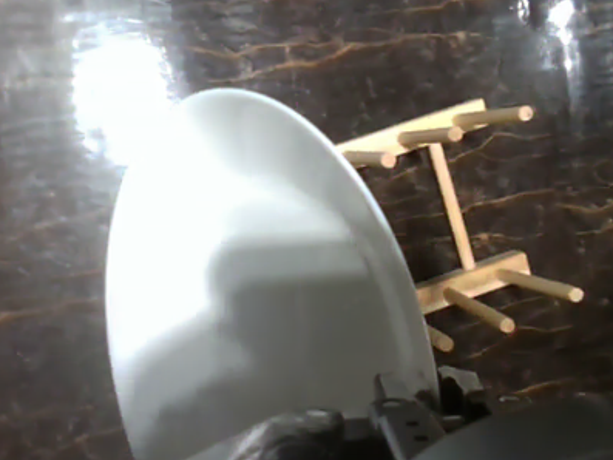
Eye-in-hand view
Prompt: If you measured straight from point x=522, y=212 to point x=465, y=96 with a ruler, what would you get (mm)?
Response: 97 mm

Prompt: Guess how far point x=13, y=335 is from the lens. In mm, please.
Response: 463 mm

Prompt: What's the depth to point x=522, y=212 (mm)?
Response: 525 mm

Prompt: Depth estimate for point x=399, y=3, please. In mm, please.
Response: 496 mm

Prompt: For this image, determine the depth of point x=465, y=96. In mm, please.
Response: 510 mm

